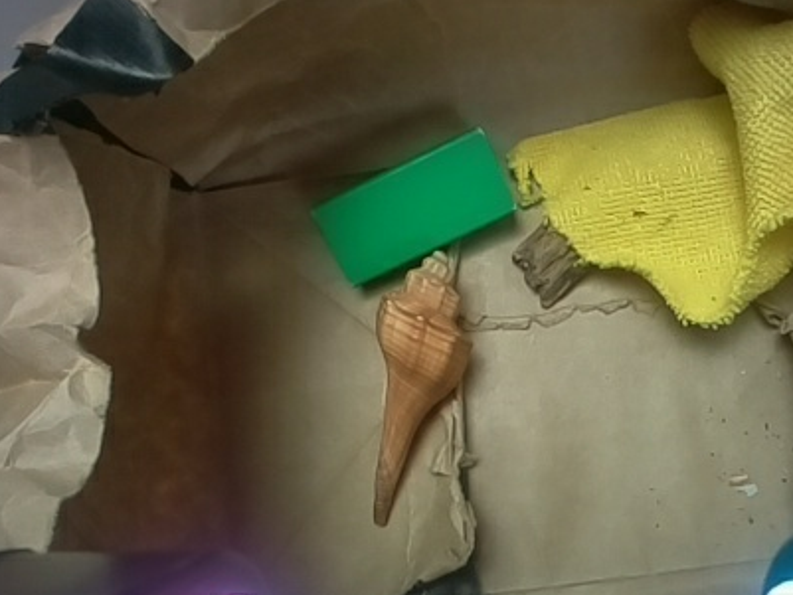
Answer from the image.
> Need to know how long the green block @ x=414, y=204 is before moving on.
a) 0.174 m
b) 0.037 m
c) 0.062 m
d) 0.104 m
c
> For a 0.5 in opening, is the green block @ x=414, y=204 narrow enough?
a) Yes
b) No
b
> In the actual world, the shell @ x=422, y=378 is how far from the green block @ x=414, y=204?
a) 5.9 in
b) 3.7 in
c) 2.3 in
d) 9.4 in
c
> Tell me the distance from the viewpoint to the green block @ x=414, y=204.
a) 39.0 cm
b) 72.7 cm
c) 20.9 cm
c
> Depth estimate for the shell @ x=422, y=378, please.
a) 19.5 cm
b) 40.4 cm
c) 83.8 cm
a
